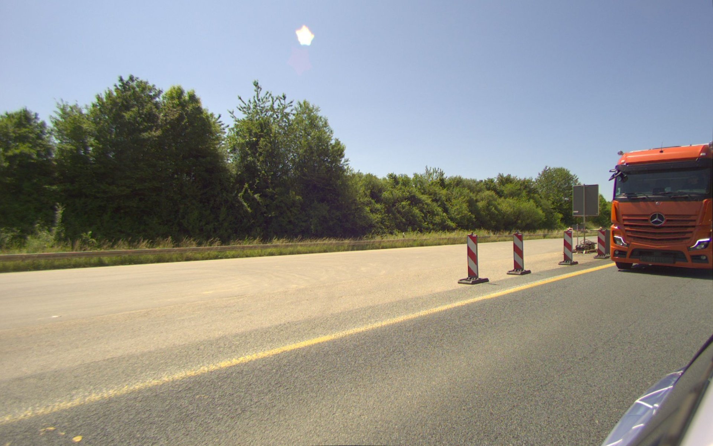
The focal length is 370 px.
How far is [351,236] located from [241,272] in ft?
75.7

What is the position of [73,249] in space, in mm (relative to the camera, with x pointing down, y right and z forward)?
(1747, -16474, 21806)

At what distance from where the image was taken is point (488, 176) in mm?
63701

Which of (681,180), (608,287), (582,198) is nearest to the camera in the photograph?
(608,287)

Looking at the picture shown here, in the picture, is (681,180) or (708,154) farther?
(681,180)

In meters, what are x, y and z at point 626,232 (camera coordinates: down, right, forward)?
(0.42, 8.50, 11.41)

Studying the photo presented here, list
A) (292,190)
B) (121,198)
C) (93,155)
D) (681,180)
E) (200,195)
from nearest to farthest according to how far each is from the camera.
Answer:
(681,180), (93,155), (121,198), (200,195), (292,190)

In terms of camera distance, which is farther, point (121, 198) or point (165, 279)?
point (121, 198)

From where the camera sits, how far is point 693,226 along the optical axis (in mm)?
10238

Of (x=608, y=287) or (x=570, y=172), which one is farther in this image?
(x=570, y=172)

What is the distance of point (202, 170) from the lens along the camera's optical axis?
30663mm

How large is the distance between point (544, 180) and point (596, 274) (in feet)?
256

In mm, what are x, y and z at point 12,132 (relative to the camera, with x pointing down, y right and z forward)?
(-5467, -22352, 24279)

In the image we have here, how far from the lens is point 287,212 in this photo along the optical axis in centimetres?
3227

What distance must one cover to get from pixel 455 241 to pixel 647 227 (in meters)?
28.8

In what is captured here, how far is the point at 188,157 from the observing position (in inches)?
1143

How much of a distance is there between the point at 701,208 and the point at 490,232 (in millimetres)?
43383

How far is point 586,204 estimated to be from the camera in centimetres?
1978

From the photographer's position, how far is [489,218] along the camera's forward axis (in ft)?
165

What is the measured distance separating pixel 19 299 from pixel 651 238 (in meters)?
17.1

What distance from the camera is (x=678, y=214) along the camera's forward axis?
34.4ft

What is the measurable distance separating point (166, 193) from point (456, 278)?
23.6 meters

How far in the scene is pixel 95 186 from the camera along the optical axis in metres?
24.8
